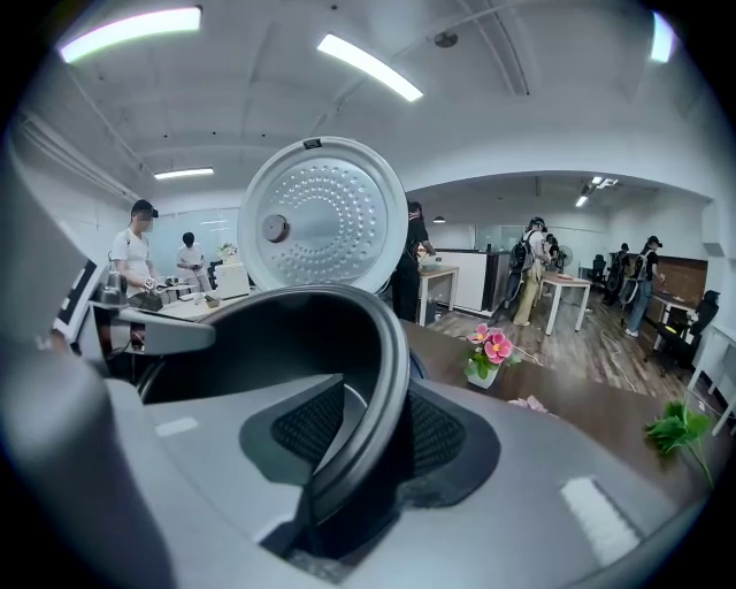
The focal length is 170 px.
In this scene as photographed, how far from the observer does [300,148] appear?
0.21m

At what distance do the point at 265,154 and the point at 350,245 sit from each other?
5180 mm

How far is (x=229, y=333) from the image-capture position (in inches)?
6.67

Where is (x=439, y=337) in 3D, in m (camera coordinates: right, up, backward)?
(0.240, -0.158, -0.576)

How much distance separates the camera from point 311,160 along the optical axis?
218 mm

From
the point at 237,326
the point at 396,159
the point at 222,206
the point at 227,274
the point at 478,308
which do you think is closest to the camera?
the point at 237,326

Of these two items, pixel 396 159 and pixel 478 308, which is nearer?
pixel 478 308

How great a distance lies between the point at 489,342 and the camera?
0.30 meters

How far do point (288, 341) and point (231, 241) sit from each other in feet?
17.81

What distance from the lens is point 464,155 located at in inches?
81.50

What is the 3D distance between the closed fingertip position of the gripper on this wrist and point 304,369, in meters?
0.09

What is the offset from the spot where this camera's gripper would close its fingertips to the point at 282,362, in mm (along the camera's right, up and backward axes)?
(-84, -19, -53)

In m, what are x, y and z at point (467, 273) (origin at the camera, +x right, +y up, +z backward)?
(1.475, 0.296, -2.468)

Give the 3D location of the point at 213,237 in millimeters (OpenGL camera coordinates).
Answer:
(-4196, 1459, -3558)

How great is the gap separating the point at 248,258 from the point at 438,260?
2.73m

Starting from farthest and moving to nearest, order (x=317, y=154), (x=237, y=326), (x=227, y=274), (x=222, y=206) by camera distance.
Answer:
(x=222, y=206)
(x=227, y=274)
(x=317, y=154)
(x=237, y=326)

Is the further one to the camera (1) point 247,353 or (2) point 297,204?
(2) point 297,204

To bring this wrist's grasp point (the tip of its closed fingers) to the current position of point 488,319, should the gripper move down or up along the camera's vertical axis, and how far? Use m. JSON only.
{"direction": "down", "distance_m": 0.350}

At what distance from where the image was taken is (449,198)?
552.1 cm

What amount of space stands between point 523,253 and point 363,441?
269.1cm

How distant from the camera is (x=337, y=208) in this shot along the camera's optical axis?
23.3cm

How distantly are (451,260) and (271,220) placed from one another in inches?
111.07

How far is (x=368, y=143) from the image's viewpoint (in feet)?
10.86

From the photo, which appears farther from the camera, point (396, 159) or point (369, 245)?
point (396, 159)

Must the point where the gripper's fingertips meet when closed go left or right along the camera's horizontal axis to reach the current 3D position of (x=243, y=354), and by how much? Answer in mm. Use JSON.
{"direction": "left", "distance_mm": 151}

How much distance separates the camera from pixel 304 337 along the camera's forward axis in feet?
0.53

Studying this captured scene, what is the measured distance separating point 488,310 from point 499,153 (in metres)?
2.31
